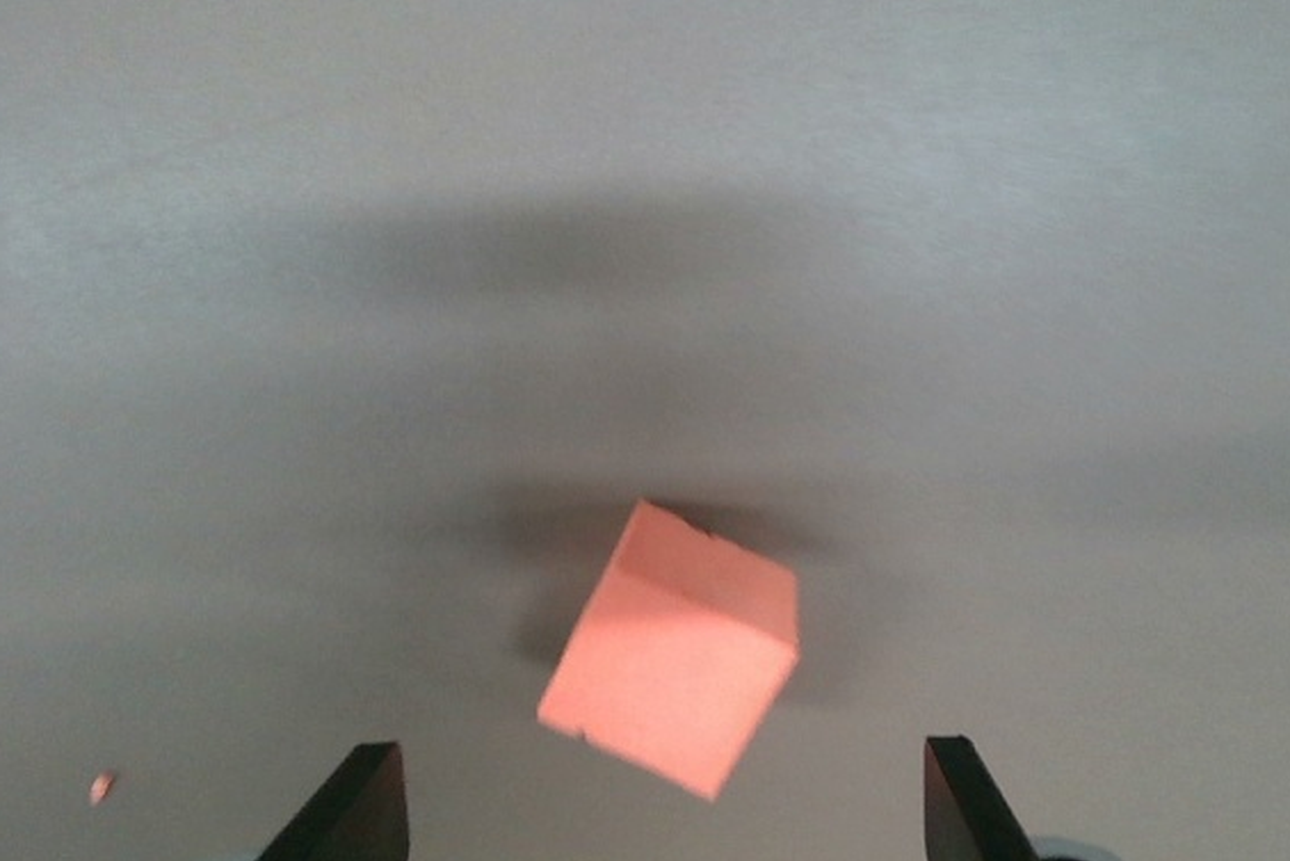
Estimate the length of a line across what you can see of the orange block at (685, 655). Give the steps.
True size ≈ 6.4 cm
Edge pixels: (586, 607), (774, 699)
Size in pixels = √((774 − 586)² + (699 − 607)²) = 209 px
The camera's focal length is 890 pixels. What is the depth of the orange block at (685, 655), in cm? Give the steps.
Depth = focal length × true size ÷ size in pixels = 890 × 6.4 ÷ 209 = 27.3 cm
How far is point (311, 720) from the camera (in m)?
0.361
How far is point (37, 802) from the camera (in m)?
0.378
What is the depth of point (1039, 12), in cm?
28.0
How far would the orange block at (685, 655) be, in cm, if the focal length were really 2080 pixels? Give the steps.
Depth = focal length × true size ÷ size in pixels = 2080 × 6.4 ÷ 209 = 63.7 cm
